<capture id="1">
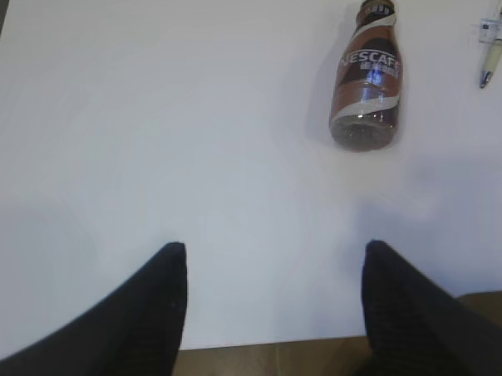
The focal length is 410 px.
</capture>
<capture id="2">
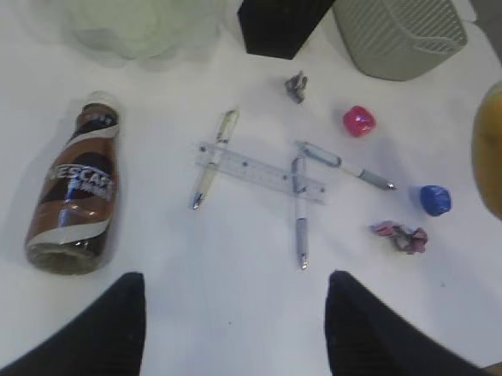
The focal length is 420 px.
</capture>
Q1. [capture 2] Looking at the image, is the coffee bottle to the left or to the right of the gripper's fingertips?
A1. left

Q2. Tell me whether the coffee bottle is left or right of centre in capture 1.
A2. right

